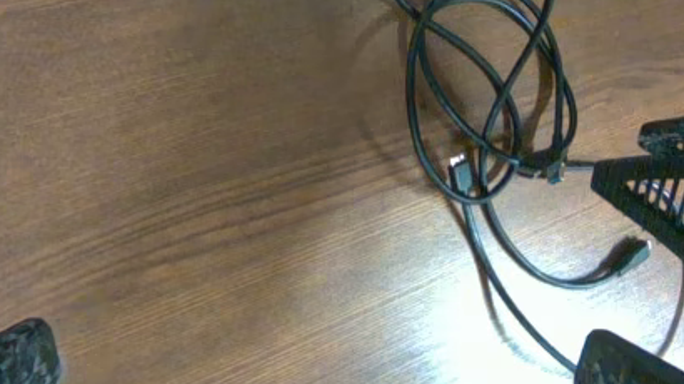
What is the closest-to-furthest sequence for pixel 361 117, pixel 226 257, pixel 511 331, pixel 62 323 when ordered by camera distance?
pixel 62 323 < pixel 226 257 < pixel 361 117 < pixel 511 331

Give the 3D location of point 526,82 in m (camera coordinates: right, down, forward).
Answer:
(0.142, -0.085, 0.418)

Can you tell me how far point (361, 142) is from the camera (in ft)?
1.19

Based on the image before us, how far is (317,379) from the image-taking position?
0.34 m

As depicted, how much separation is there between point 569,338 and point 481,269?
0.09 m

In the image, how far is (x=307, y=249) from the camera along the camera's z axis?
34.3 cm

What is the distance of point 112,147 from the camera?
0.30 m

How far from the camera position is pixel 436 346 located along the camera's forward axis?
1.217 feet

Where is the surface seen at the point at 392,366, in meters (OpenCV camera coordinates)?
(0.033, 0.113, 0.358)

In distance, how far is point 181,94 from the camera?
32.1 cm

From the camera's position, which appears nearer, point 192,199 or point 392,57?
point 192,199

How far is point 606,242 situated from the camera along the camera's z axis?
1.423ft

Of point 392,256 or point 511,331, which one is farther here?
point 511,331

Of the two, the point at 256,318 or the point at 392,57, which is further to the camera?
the point at 392,57

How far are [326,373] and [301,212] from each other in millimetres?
100

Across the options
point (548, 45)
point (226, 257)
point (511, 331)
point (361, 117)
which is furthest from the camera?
point (548, 45)

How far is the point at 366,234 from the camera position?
0.36m

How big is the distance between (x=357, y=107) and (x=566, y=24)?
0.671 ft

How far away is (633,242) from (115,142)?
396 millimetres

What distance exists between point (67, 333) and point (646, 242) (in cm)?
42.1

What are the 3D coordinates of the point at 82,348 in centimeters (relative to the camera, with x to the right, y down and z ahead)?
(-14.0, 8.4, 29.2)

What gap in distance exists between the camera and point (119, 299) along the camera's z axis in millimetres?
301

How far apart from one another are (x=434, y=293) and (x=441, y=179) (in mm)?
77
